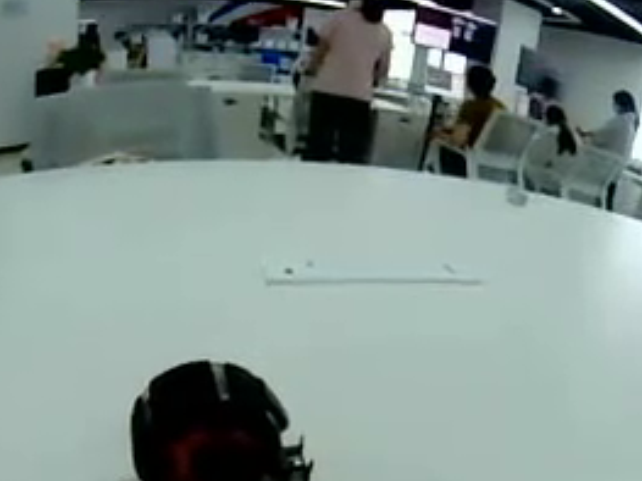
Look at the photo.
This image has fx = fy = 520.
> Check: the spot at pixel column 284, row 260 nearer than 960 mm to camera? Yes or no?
yes
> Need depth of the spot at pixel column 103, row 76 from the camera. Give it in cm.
The spot at pixel column 103, row 76 sits about 314.1 cm away.
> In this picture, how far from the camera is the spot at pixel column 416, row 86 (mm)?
Roughly 4100 mm from the viewpoint.
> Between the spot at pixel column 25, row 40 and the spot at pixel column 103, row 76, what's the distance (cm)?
~251.4 cm
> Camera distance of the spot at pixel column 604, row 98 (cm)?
I'd say 592.6 cm.
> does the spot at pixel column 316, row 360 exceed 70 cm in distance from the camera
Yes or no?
no
